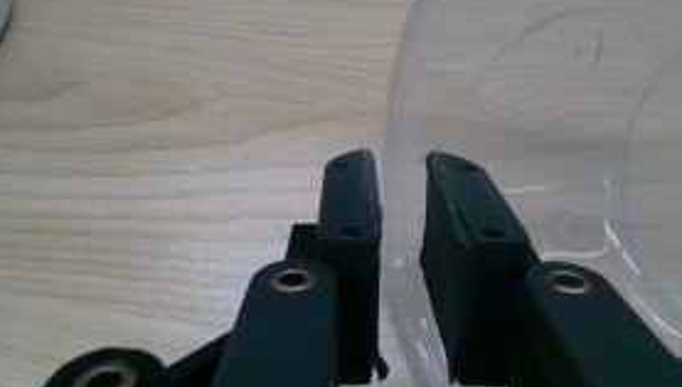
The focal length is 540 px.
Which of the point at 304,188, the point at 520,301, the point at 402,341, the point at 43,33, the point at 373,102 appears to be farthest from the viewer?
the point at 43,33

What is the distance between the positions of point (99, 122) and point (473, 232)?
15.7 centimetres

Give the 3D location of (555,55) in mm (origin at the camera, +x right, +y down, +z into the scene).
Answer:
(81, -52, 199)

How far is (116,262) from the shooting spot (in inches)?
6.10

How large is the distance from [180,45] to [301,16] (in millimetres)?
51

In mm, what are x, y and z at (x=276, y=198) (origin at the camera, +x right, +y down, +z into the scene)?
(-20, 1, 167)

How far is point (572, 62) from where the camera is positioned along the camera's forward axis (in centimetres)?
19.6

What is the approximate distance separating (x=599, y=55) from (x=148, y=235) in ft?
0.563

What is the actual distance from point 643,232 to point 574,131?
0.042 metres

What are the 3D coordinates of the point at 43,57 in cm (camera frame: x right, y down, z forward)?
(-11.9, -5.4, 21.4)

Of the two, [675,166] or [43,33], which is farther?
[43,33]

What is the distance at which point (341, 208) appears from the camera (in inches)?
3.40

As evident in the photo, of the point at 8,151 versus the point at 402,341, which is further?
the point at 8,151

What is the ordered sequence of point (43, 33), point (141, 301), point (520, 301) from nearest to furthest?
point (520, 301)
point (141, 301)
point (43, 33)

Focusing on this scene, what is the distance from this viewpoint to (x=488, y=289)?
0.077 metres

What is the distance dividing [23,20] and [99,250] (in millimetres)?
134

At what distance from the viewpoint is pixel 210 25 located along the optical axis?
22.4cm

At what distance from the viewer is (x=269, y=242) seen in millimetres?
157

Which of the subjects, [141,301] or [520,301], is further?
[141,301]

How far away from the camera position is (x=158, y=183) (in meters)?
0.172

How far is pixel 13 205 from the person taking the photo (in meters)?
0.169

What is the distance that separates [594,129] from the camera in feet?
0.584

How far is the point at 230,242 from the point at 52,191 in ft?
0.205
